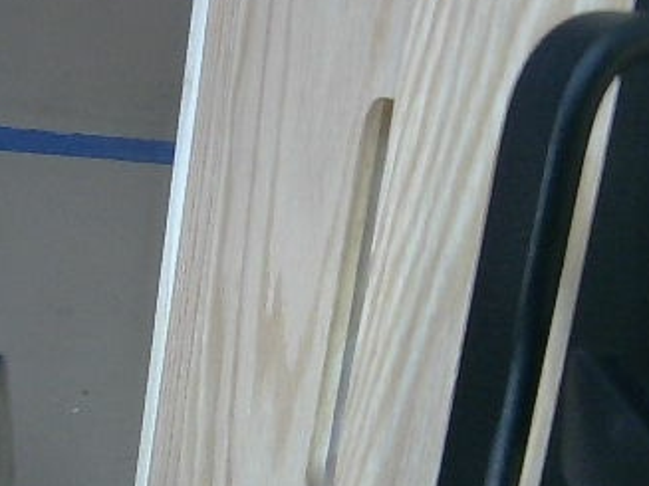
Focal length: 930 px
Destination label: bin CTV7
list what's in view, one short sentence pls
There's a slotted wooden board, a grey-brown surface with a blue stripe, and some black parts including a curved tube-like one.
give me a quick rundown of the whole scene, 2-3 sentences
A pale wooden board with a long narrow slot runs up the middle of the view. On the left is a plain grey-brown surface with a blue stripe across it. Dark parts, including a curved black tube-like piece, cover much of the right side.
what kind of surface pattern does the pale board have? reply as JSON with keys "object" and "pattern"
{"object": "pale board", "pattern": "wood grain"}
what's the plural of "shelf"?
Shelves
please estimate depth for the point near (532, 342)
Around 14.8 cm.
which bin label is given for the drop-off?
The drop-off bin label is CTV7.
